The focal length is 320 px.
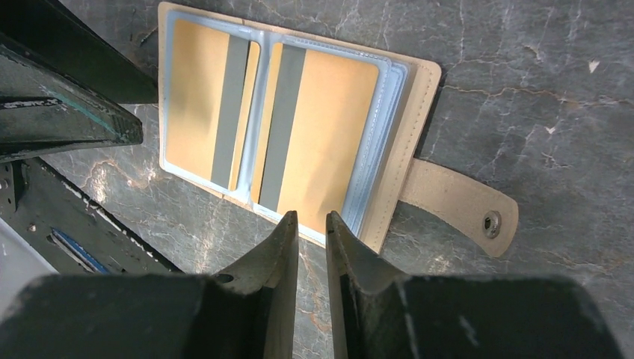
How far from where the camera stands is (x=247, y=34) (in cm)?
16.2

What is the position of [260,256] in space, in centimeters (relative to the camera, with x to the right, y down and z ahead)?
(-1.6, 2.2, 9.2)

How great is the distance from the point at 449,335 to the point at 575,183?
12.6 cm

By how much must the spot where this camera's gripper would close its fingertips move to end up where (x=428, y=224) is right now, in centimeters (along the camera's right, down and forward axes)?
(5.5, 0.4, 0.2)

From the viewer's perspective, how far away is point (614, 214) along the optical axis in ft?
0.39

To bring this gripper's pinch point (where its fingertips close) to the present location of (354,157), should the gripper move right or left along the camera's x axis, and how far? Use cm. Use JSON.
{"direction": "right", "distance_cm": 2.0}

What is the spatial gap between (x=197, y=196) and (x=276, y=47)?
0.381 ft

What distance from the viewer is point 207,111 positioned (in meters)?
0.18

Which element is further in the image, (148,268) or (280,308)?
(148,268)

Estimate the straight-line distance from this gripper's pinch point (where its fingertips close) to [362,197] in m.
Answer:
0.03

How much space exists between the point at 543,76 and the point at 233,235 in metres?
0.18

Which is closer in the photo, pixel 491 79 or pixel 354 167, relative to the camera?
pixel 491 79

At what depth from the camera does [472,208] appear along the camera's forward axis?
0.457ft

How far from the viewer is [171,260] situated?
0.25m

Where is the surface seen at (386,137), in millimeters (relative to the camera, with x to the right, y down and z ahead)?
(31, -19, 143)

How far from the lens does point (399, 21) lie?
135 mm

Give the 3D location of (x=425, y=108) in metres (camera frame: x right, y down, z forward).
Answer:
(0.047, -0.030, 0.136)

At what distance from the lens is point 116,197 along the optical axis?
0.27 meters

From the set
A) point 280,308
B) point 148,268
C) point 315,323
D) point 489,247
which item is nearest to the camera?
point 280,308

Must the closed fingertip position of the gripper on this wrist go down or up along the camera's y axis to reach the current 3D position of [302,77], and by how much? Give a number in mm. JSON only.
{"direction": "up", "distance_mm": 65}

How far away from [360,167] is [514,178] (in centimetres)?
6.3

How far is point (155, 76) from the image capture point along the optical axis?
0.21m

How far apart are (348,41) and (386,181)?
66 millimetres

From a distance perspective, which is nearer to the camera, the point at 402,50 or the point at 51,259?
the point at 402,50

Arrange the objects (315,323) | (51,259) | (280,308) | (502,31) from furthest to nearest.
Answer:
(51,259) > (315,323) > (502,31) > (280,308)

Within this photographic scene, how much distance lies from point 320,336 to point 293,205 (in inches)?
3.55

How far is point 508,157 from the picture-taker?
0.425ft
